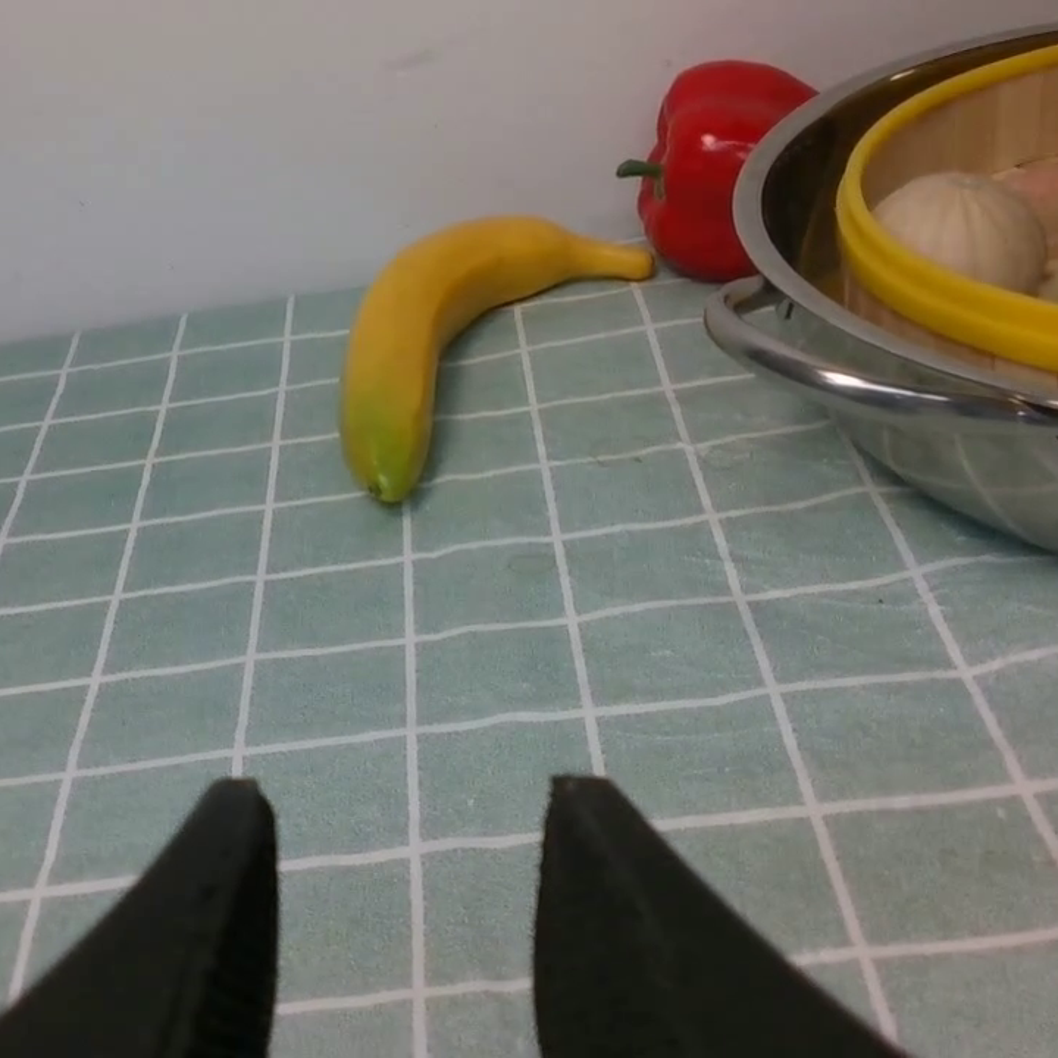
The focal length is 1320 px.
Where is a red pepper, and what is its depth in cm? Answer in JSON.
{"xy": [735, 97], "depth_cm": 48.1}
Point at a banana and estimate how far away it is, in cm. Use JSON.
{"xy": [487, 262], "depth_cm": 50.1}
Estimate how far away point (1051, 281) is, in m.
0.389
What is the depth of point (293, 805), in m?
0.330
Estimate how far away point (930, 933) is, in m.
0.278
